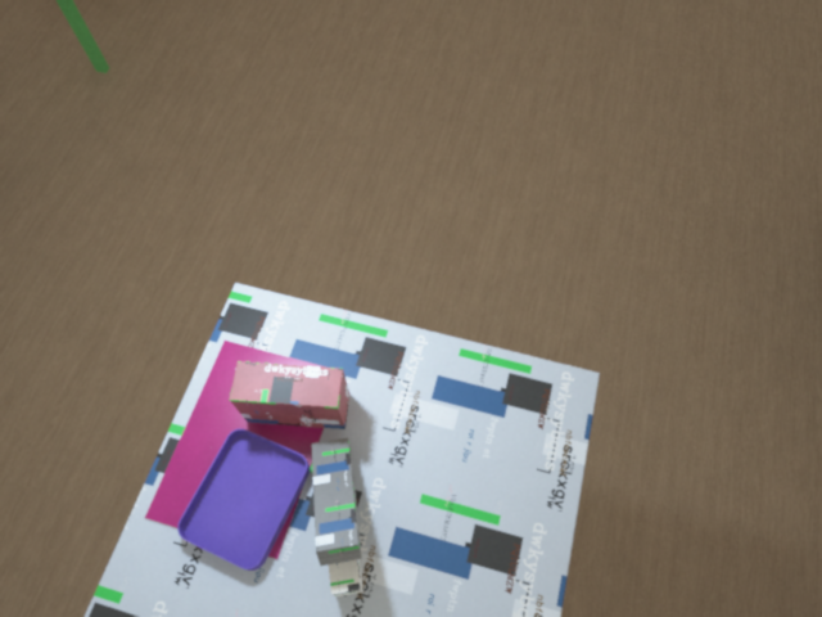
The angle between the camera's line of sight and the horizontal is 63 deg.
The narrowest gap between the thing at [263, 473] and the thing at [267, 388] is 0.020 meters.
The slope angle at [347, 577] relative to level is 0 deg.
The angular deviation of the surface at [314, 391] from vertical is 90 deg.
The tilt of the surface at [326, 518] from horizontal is 24 deg.
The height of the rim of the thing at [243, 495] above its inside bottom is 0.026 meters.
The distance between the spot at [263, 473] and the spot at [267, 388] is 0.168 meters.
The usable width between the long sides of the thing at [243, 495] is 0.150 meters.
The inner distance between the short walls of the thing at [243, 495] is 0.196 meters.
